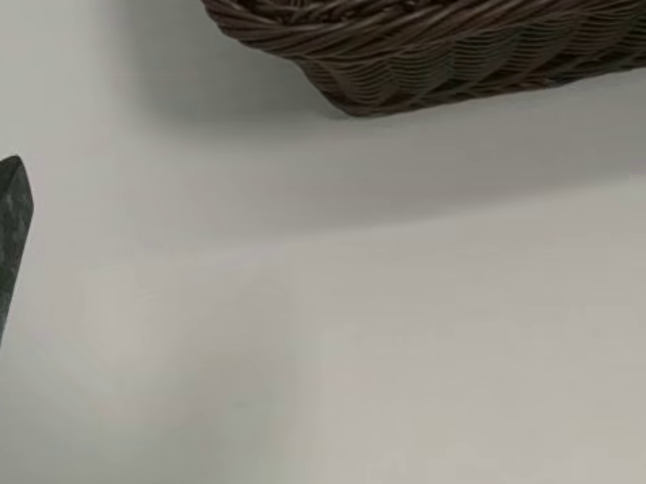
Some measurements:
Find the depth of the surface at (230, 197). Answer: 13.8 in.
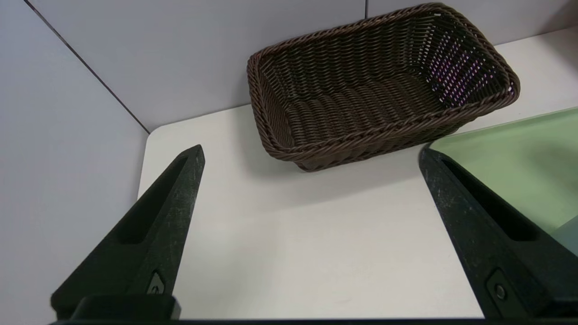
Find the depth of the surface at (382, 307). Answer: 12.3 in.
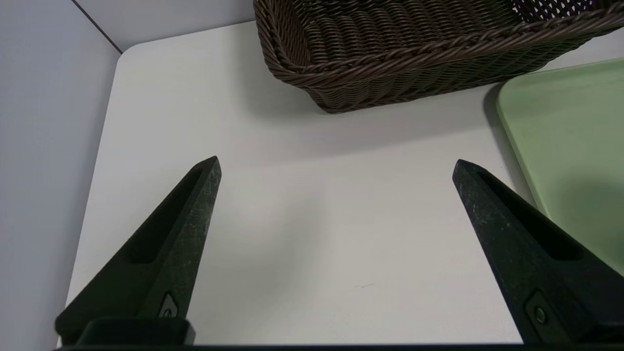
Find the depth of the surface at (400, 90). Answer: 11.7 in.
